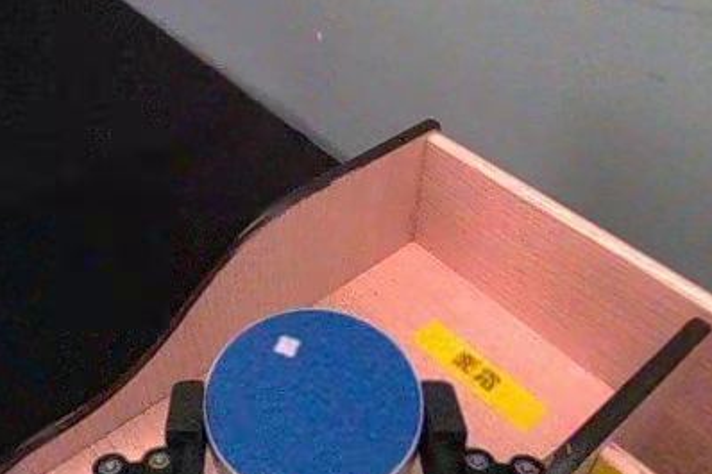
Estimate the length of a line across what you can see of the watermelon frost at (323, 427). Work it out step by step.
Real size ~ 4.5 cm
Edge pixels: (205, 395), (414, 453)
Size in the image = sqrt((414 - 205)**2 + (453 - 395)**2) = 217 px
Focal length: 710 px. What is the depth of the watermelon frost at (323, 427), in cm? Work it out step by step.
Distance from the camera = focal length * real size / size in the image = 710 * 4.5 / 217 = 14.7 cm
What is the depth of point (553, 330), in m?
0.24
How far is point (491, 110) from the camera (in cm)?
34.6
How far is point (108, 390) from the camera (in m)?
0.22
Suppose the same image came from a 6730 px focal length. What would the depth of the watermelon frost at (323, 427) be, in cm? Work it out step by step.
Distance from the camera = focal length * real size / size in the image = 6730 * 4.5 / 217 = 139.6 cm
